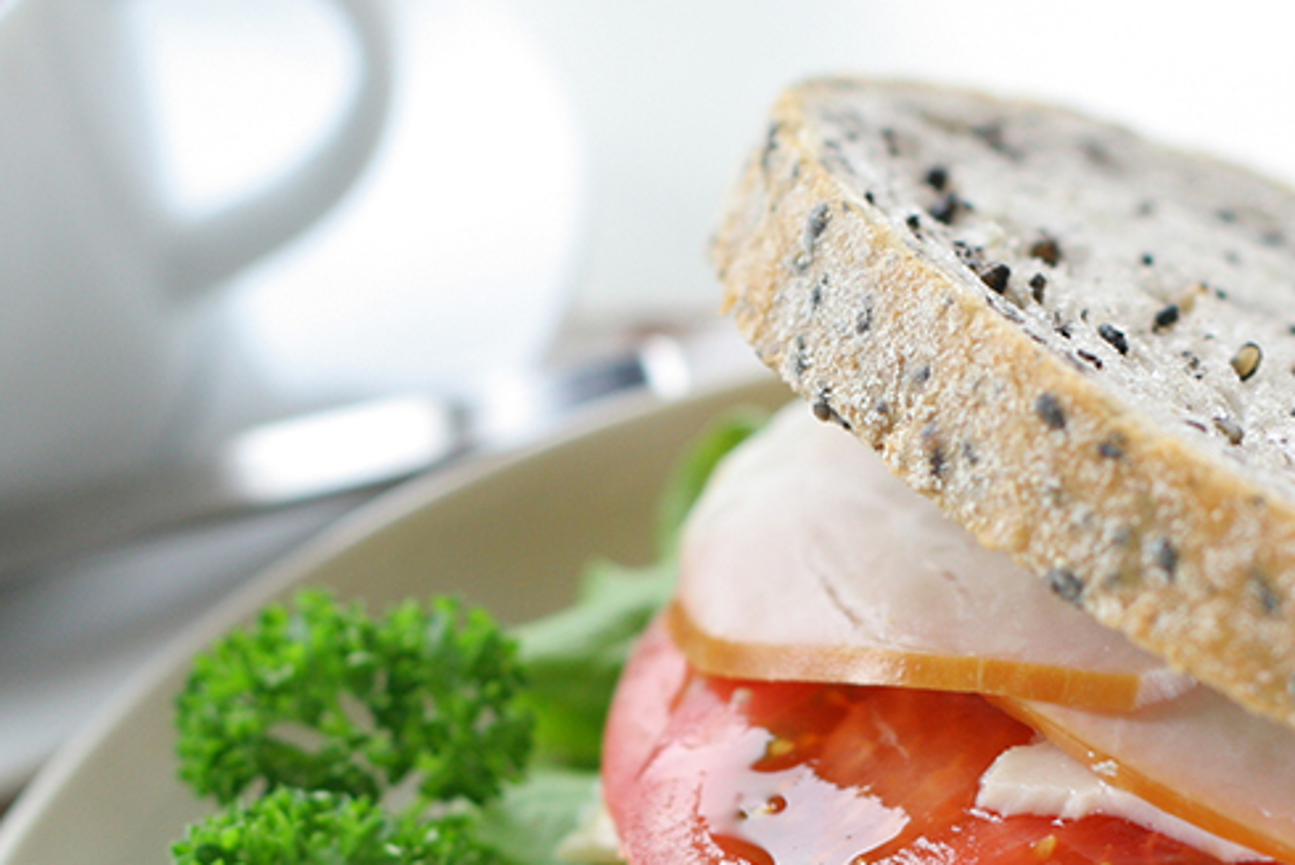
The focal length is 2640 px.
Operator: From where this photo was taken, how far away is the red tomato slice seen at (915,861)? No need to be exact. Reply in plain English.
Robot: The depth is 0.22 metres.
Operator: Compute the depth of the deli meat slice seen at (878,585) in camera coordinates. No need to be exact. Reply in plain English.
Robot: It's about 0.24 metres away.
